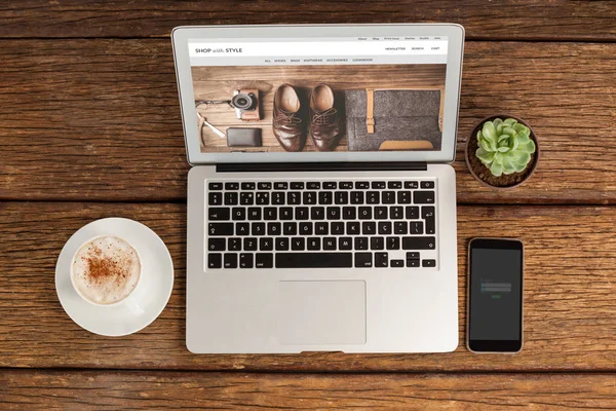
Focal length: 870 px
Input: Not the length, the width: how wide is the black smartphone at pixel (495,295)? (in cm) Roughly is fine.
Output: 6 cm
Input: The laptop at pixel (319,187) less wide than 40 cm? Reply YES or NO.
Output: YES
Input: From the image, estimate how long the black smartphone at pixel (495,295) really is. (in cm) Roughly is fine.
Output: 14 cm
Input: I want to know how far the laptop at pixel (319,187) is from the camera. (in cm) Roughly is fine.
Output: 106 cm
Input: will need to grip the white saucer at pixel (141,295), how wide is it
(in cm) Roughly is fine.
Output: 14 cm
